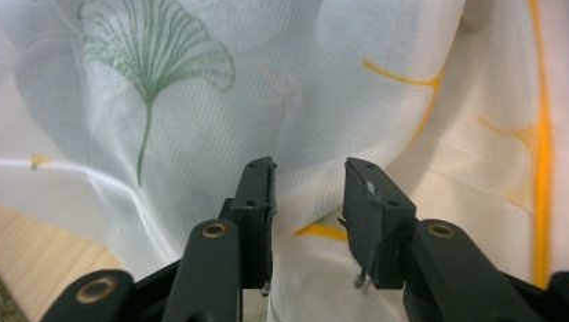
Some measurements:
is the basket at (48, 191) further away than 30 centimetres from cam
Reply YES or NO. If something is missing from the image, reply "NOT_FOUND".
NOT_FOUND
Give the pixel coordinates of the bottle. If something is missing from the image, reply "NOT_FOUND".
NOT_FOUND
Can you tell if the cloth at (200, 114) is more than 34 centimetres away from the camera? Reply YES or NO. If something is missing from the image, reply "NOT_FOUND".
NO.
